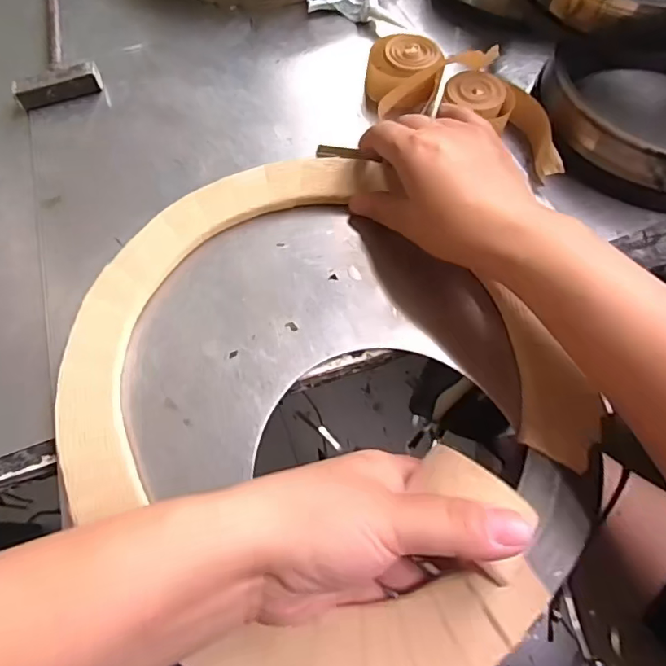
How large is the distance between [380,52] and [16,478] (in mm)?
403

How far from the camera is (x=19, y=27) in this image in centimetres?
44.0

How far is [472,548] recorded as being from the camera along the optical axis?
0.224 m

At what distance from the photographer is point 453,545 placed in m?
0.224

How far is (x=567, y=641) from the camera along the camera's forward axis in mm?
974

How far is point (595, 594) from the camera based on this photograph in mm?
1007

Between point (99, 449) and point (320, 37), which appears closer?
point (99, 449)

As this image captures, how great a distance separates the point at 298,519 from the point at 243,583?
3.3 cm

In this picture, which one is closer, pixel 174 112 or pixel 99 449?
pixel 99 449

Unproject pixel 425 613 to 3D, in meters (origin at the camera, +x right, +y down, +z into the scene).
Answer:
(0.040, 0.127, 0.271)

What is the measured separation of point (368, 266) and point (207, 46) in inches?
11.41

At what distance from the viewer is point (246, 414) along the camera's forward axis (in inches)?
12.40

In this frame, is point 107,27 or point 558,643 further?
point 558,643

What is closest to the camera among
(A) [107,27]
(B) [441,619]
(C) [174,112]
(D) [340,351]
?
(B) [441,619]

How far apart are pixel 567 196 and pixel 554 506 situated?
221 millimetres

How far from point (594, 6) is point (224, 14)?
33.3 cm

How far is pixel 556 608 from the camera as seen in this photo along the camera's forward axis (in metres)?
0.995

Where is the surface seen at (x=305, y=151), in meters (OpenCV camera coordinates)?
(-0.023, -0.149, 0.392)

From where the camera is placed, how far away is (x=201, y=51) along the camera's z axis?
1.445 feet

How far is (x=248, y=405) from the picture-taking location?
0.316 metres

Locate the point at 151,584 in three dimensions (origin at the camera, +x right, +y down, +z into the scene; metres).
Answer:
(-0.072, 0.095, 0.209)

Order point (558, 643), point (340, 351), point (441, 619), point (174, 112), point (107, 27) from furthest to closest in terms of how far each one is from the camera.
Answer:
point (558, 643) → point (107, 27) → point (174, 112) → point (340, 351) → point (441, 619)

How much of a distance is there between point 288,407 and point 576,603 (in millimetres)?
583
